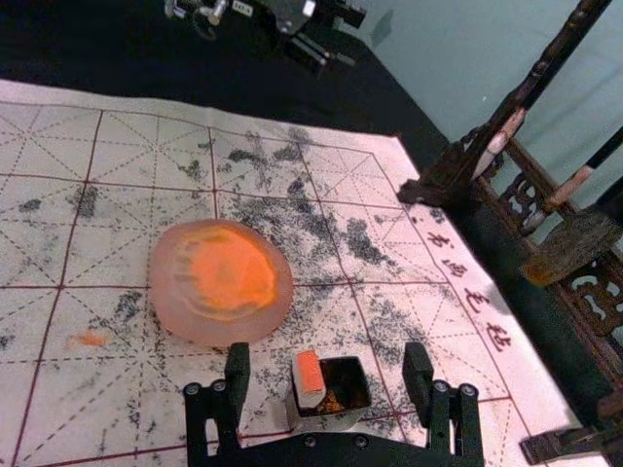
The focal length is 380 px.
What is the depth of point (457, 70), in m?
0.569
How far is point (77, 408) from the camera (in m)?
0.191
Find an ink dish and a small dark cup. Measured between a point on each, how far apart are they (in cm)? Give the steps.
Ink dish: pixel (167, 309), depth ~ 23.1 cm
Small dark cup: pixel (326, 424), depth ~ 19.7 cm
Gap in the image plane ~ 10.8 cm
Depth gap = 23.1 - 19.7 = 3.4 cm
Total distance = sqrt(gap in the image plane**2 + depth gap**2) = sqrt(10.8**2 + 3.4**2) = 11.3 cm
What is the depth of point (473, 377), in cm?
27.7
